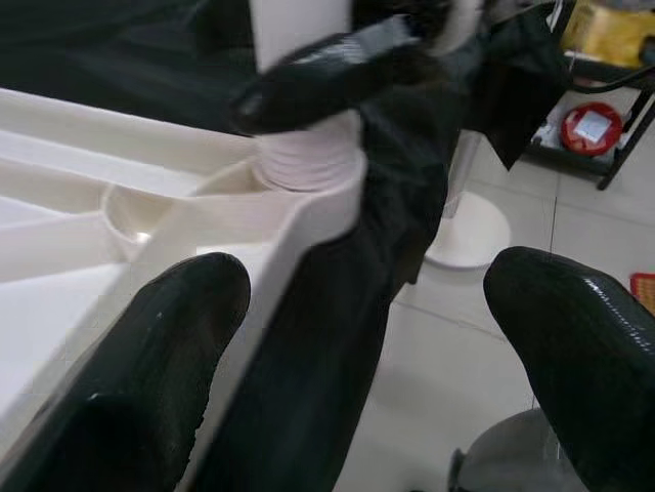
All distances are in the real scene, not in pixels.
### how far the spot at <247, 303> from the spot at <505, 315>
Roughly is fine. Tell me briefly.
About 6 centimetres, straight-line.

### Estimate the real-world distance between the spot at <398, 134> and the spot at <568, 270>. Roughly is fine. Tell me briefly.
About 20 centimetres, straight-line.

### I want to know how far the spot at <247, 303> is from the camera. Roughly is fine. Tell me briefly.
Close to 11 centimetres.

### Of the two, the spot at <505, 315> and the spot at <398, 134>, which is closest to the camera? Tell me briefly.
The spot at <505, 315> is nearer.

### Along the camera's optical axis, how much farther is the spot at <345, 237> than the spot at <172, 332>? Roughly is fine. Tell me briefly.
The spot at <345, 237> is farther by 14 centimetres.

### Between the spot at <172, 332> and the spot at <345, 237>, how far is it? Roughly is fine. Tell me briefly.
Approximately 15 centimetres.

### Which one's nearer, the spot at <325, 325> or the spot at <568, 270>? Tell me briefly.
The nearer one is the spot at <568, 270>.

